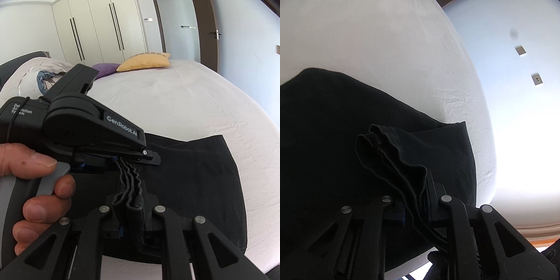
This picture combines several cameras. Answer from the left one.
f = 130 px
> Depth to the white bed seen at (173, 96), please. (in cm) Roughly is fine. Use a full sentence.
From the viewpoint of this photo, the white bed seen at (173, 96) is 51 cm away.
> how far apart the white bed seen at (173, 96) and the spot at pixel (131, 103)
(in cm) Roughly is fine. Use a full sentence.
The spot at pixel (131, 103) lies at a distance from the white bed seen at (173, 96) of about 17 cm.
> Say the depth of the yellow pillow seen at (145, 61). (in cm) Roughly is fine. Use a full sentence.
The image puts the yellow pillow seen at (145, 61) at a depth of 98 cm.
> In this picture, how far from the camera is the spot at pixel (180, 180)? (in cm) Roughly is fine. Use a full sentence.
The spot at pixel (180, 180) is at a depth of 20 cm.
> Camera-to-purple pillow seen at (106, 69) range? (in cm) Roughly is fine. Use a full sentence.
Relative to the camera, the purple pillow seen at (106, 69) sits at a depth of 101 cm.
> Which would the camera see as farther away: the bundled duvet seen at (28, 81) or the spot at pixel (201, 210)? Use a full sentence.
Of the bundled duvet seen at (28, 81) and the spot at pixel (201, 210), the one with the larger depth is the bundled duvet seen at (28, 81).
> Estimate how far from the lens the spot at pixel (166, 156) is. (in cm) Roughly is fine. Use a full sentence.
The depth of the spot at pixel (166, 156) is 24 cm.
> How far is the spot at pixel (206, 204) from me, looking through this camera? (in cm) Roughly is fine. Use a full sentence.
The depth of the spot at pixel (206, 204) is 16 cm.
